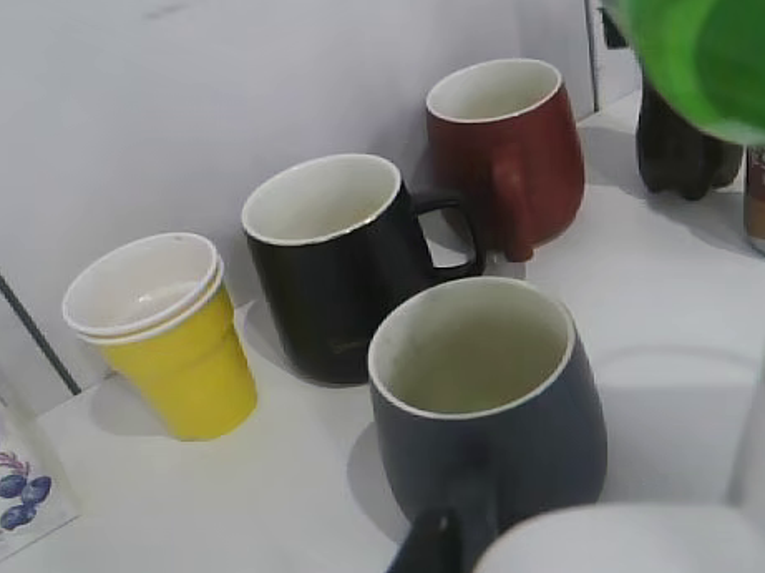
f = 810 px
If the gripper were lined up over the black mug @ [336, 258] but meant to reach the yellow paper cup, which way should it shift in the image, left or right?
left
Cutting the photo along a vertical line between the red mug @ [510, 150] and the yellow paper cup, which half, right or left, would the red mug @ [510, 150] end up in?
right
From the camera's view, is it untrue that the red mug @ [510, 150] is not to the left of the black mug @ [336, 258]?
no
